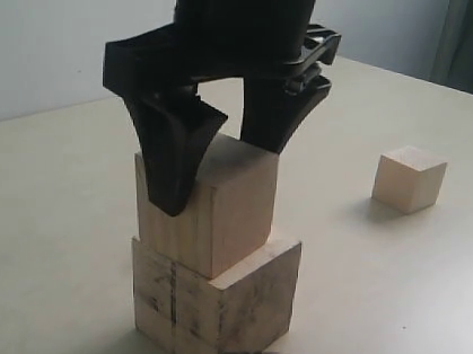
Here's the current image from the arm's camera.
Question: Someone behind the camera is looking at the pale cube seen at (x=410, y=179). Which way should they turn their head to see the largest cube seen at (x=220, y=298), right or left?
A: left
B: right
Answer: A

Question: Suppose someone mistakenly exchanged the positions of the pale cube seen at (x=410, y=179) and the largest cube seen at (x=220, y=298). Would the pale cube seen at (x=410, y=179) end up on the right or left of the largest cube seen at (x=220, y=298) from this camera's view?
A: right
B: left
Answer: B

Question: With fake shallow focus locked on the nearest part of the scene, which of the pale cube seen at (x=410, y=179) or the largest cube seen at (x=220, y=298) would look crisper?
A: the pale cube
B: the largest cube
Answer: B

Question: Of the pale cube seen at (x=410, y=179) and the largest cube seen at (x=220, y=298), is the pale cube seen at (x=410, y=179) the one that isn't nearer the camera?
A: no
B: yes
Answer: B

